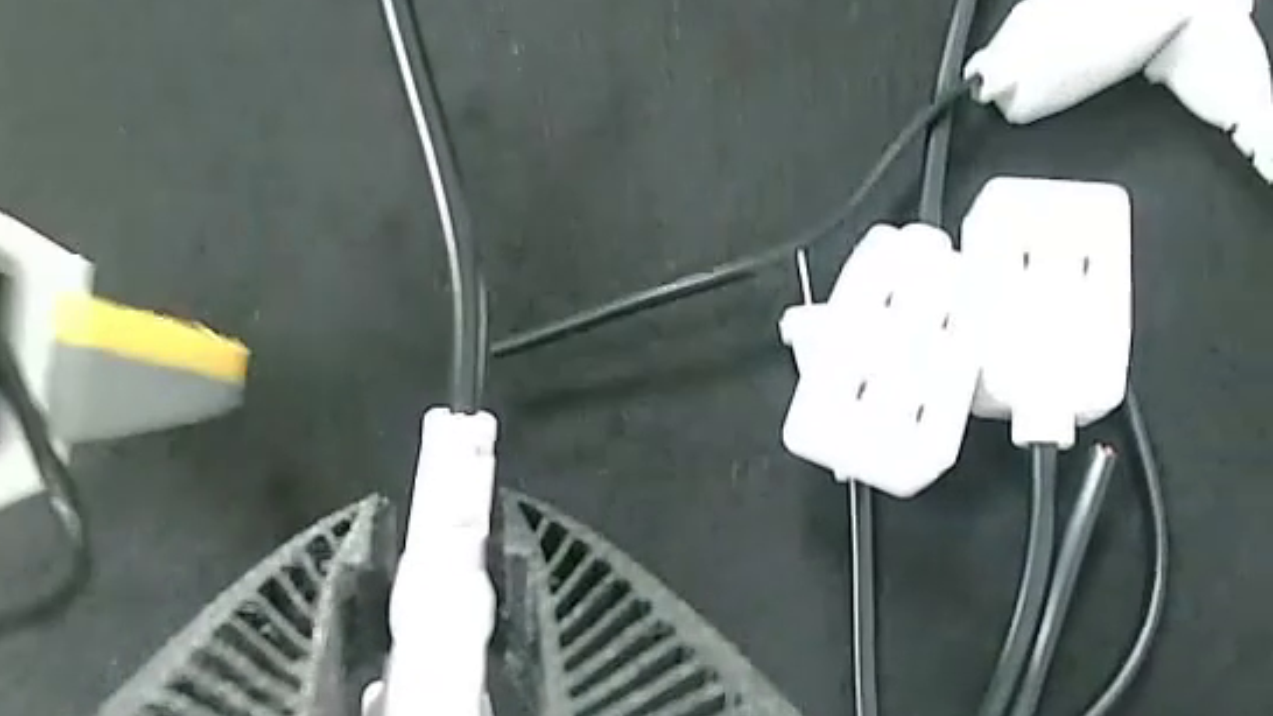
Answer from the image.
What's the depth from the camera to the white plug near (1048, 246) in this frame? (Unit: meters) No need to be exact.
0.22 m

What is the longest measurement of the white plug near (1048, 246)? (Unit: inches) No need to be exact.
2 in

